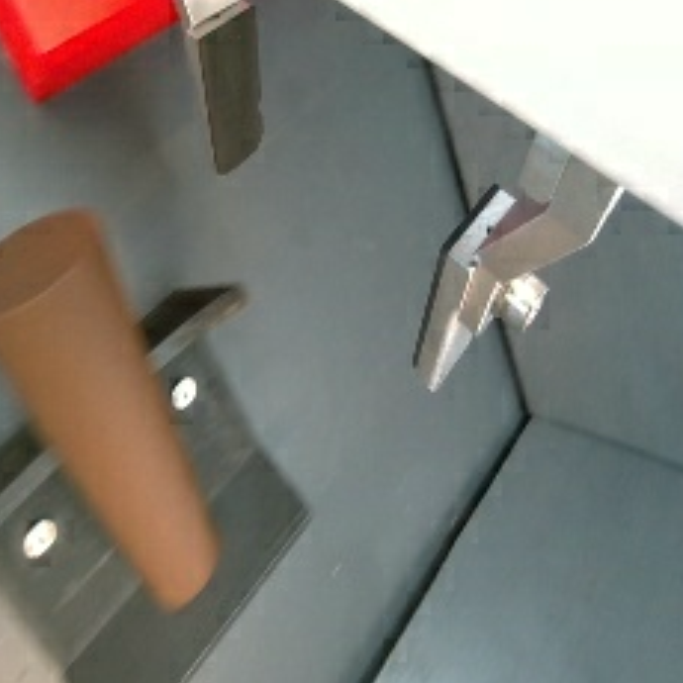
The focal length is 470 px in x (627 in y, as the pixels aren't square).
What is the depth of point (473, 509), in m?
0.36
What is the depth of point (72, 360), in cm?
11.5
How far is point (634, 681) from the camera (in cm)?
30.6
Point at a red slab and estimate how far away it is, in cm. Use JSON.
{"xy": [60, 16], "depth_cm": 15.8}
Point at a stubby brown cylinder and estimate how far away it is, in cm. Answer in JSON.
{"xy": [48, 301], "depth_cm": 10.4}
